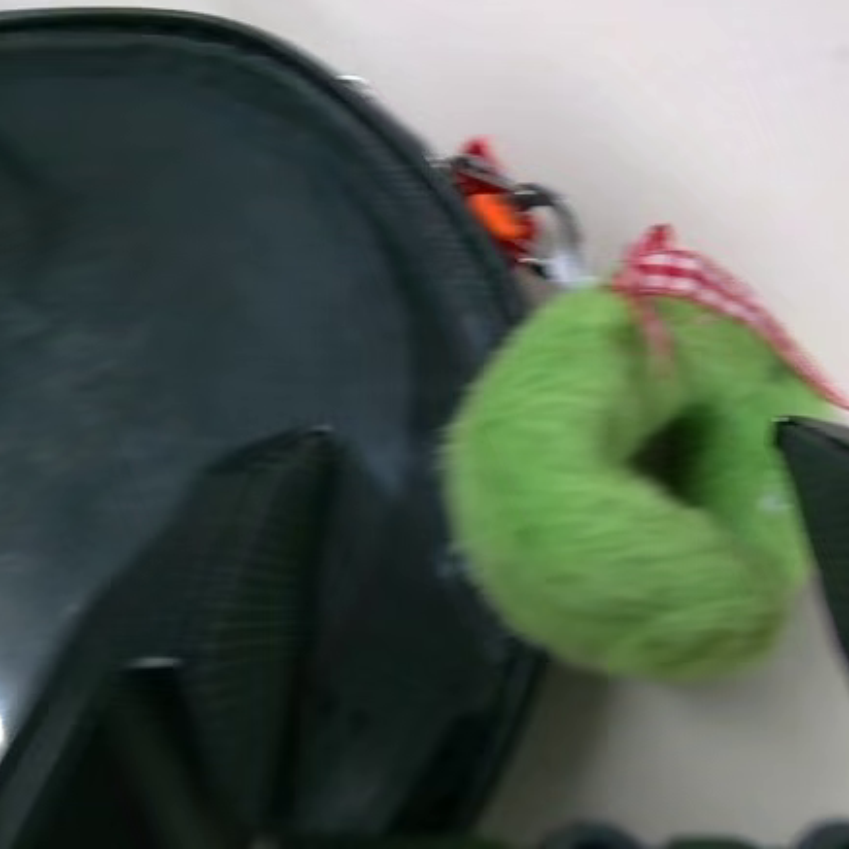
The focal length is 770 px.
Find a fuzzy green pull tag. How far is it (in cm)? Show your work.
Position in the image: (630, 480)
Edge pixels: (508, 338), (786, 616)
Span in the image = √((786 - 508)² + (616 - 338)²) = 393 px
Physical span ≈ 4.8 cm
Distance from the camera = focal length × physical span / span in the image = 770 × 4.8 / 393 = 9.4 cm
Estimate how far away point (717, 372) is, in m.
0.109
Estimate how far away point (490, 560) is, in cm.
8.6
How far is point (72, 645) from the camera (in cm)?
6.0
